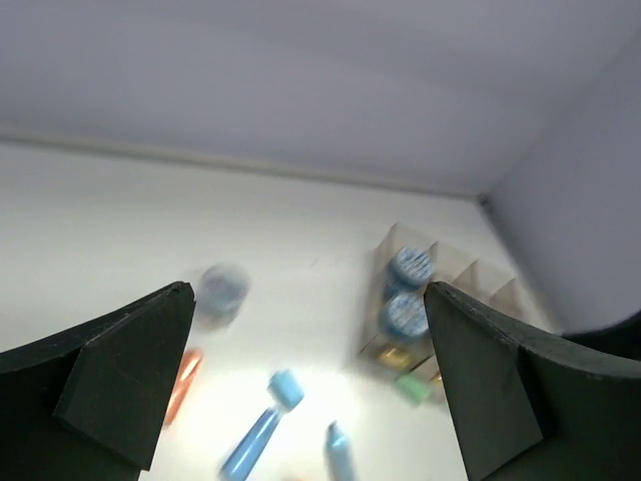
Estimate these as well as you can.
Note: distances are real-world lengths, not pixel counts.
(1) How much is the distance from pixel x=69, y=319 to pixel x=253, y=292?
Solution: 8.8 in.
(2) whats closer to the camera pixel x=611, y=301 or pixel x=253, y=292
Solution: Pixel x=253, y=292.
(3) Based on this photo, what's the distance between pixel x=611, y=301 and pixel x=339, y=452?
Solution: 23.0 in.
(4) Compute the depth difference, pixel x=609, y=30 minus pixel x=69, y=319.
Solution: 9.2 in.
